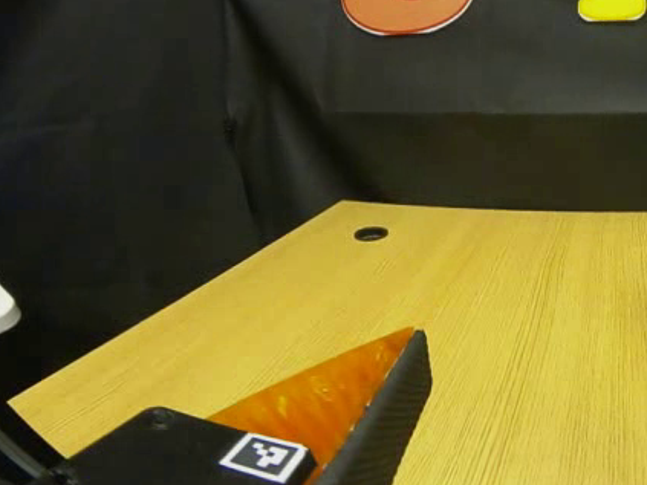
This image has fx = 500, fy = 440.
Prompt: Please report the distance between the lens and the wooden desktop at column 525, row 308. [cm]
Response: 44.2 centimetres

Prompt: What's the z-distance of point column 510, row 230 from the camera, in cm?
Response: 62.2 centimetres

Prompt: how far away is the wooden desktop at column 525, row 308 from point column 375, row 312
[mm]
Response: 148 millimetres

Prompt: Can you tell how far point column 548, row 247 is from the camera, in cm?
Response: 55.0 centimetres

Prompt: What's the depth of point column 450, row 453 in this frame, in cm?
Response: 29.9 centimetres

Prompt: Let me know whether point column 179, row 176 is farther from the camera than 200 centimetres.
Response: no

